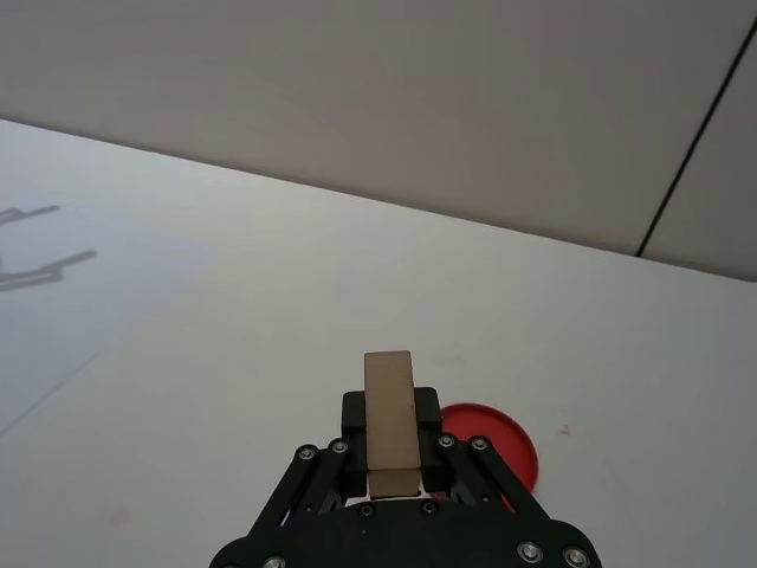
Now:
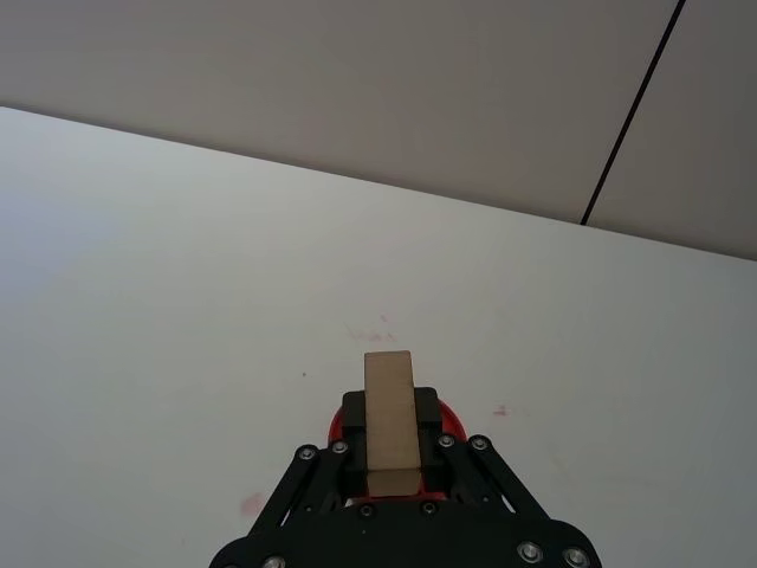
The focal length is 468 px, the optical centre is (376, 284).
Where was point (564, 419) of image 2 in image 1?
[623, 441]
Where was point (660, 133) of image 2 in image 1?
[718, 172]
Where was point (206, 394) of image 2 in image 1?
[303, 404]
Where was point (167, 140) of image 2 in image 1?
[250, 171]
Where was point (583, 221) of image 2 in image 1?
[638, 253]
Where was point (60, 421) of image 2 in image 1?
[187, 422]
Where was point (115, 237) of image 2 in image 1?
[214, 261]
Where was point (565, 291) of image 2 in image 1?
[623, 321]
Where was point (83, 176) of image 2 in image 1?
[182, 206]
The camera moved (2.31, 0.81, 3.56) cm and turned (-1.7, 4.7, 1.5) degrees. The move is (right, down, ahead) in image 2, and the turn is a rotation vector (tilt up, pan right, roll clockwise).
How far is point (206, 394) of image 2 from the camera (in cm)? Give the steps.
Match in image 1: (303, 404)
Lens distortion: small
With the camera's turn undone = (303, 404) rotated by (1.7, -4.7, -1.5) degrees = (267, 393)
Parallax in x = 267 - 206 = 61 px
Pixels from centre = 267 - 376 = -109 px
Depth = (focal length × move right - pixels from centre × move ahead) / parallax = (468 × 2.31 - (-109) × 3.56) / 61 = (1081.08 - (-388.04)) / 61 = 1469.12 / 61 = 24.1 cm
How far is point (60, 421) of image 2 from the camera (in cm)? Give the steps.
Match in image 1: (187, 422)
Lens distortion: small
With the camera's turn undone = (187, 422) rotated by (1.7, -4.7, -1.5) degrees = (146, 417)
Parallax in x = 146 - 60 = 86 px
Pixels from centre = 146 - 376 = -230 px
Depth = (focal length × move right - pixels from centre × move ahead) / parallax = (468 × 2.31 - (-230) × 3.56) / 86 = (1081.08 - (-818.8)) / 86 = 1899.88 / 86 = 22.1 cm
